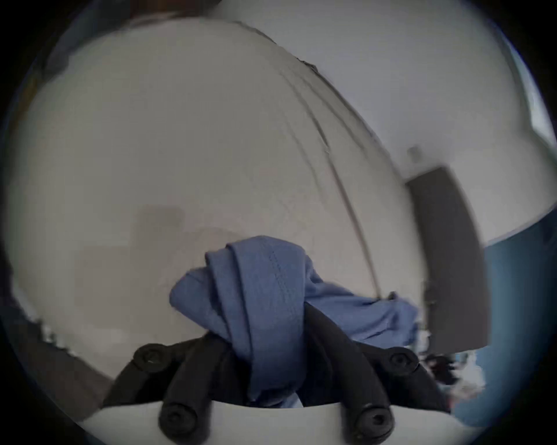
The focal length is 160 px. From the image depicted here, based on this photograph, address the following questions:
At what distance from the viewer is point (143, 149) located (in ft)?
0.456

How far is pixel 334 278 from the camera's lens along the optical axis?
25.2 cm

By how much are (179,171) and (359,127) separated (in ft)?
3.090

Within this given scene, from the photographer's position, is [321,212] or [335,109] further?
[335,109]

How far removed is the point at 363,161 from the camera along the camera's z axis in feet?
1.730

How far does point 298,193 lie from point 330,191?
95mm

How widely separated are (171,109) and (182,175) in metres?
0.119

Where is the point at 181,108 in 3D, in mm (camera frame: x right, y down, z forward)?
(-143, -170, 177)

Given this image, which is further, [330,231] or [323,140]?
[323,140]

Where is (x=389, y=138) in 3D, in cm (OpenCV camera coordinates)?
(92.2, -70.6, 105.9)

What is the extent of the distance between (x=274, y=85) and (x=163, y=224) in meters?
0.450

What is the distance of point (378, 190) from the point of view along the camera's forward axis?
529 millimetres

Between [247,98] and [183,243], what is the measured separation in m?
0.296

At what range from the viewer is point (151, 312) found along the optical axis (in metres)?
0.112

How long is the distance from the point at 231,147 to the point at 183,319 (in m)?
0.223

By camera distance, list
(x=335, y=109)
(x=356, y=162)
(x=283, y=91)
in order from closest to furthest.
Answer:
(x=283, y=91)
(x=356, y=162)
(x=335, y=109)

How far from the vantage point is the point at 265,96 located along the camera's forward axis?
30.4 centimetres

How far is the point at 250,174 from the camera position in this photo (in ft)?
0.721

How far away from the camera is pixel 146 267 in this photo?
0.399 ft

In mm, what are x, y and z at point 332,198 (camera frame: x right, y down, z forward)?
(109, -50, 318)

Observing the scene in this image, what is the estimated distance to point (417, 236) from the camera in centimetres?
84.2

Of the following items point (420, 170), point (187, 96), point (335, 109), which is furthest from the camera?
point (420, 170)

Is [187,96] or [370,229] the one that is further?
[370,229]
